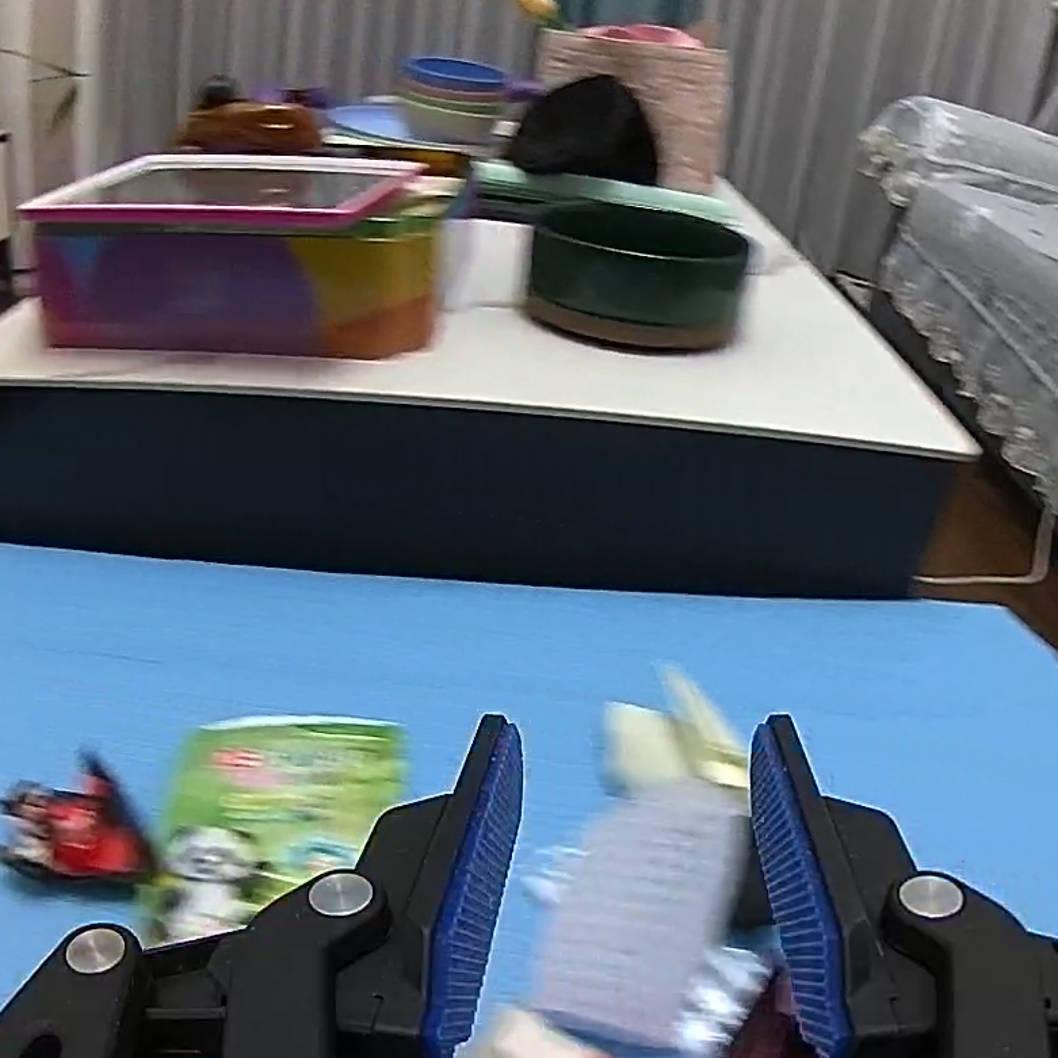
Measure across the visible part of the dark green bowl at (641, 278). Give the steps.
True size ≈ 12.7 cm
Opposite edges: (527, 259), (743, 295)
Size in the image = √((743 − 527)² + (295 − 259)²) = 219 px
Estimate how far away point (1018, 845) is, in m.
0.33
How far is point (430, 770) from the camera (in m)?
0.32
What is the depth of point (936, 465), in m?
0.43
